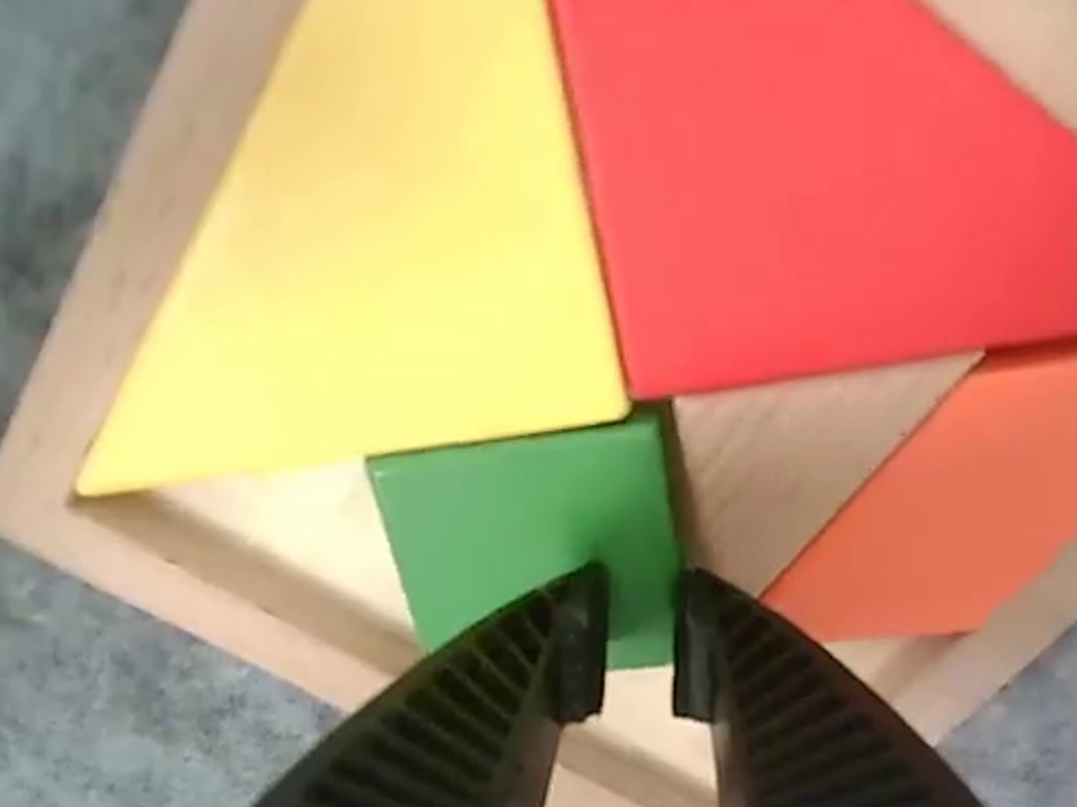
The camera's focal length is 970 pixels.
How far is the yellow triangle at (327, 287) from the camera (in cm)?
10.4
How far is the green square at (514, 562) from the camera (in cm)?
12.2
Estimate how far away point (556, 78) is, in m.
0.10
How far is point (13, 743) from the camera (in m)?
0.14
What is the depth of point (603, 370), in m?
0.11
